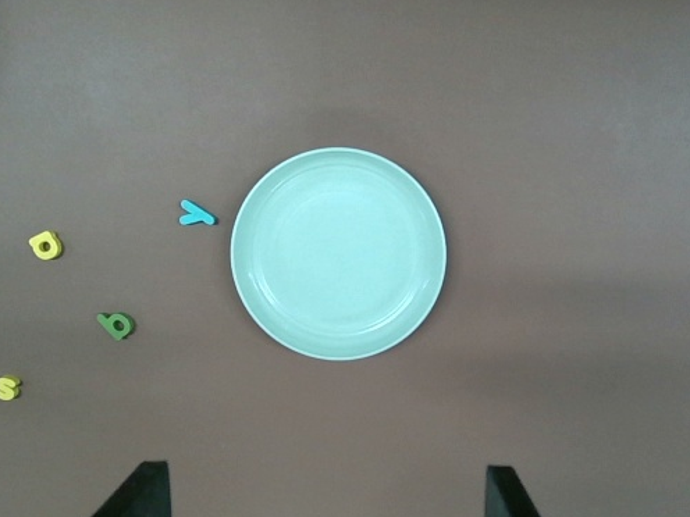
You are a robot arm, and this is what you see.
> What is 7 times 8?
56
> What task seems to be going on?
Possibly putting letters on a plate
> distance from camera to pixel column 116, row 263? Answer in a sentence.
The camera is 537 mm from pixel column 116, row 263.
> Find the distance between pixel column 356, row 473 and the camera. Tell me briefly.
560 mm or so.
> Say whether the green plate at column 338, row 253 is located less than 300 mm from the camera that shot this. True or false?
False.
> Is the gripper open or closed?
Open
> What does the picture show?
A pale turquoise plate lies on a grey-brown surface with a few small colourful letters to its left, and two dark gripper fingers show at the bottom edge.
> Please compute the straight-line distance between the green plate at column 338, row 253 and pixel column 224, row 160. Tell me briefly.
Estimated: 138 mm.
